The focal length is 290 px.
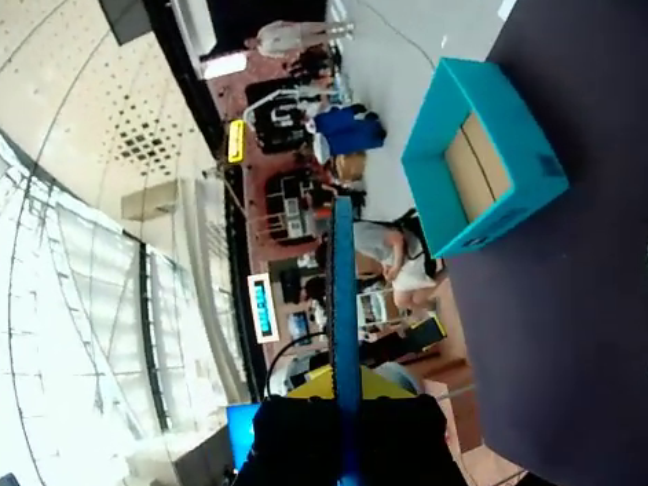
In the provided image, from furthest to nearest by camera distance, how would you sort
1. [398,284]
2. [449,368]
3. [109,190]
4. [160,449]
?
[109,190] > [160,449] > [449,368] > [398,284]

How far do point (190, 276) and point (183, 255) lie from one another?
1.638 feet

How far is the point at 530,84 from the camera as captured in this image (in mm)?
368

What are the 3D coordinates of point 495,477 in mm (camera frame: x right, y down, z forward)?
(1463, 2047, 1572)

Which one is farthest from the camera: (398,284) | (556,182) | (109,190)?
(109,190)

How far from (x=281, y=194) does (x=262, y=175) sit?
0.71 metres

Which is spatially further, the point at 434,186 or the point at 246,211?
the point at 246,211

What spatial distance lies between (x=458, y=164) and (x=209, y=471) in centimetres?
662.3

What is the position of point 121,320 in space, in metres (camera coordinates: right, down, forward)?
(-4.077, 1.430, 4.607)

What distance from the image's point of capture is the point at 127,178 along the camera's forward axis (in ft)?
17.81

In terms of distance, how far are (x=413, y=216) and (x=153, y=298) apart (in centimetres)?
578.2

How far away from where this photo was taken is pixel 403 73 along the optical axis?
2468 millimetres

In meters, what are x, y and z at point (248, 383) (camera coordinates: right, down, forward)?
(-1.932, 3.404, 6.384)

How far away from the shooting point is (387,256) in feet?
6.38

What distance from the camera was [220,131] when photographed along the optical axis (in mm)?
6501

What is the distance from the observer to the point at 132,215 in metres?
5.57

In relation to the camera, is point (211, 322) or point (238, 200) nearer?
point (211, 322)

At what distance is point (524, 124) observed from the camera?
1.233 ft

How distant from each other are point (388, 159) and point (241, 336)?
17.893 ft

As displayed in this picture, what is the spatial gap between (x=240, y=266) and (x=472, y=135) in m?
7.09

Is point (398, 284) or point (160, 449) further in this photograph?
point (160, 449)

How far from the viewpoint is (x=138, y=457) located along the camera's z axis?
3166mm

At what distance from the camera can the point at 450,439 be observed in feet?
5.48
